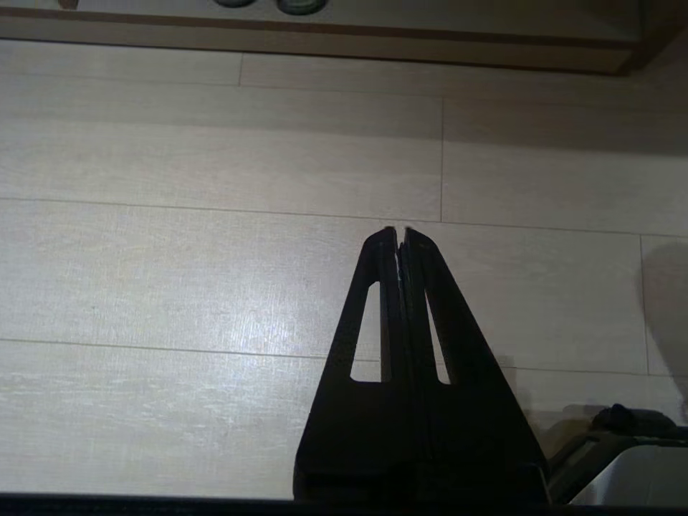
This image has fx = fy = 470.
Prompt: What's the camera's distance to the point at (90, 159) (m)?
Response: around 0.684 m

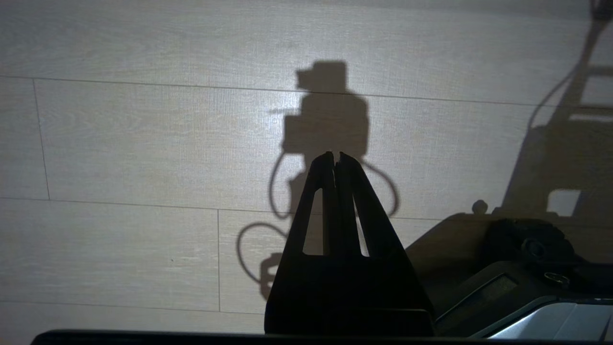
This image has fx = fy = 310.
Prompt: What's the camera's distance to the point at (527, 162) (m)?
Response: around 0.506 m

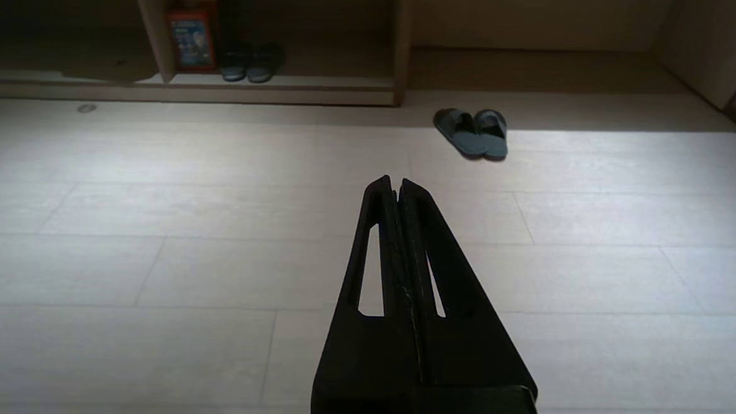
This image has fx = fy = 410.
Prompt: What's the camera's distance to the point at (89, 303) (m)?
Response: around 0.835 m

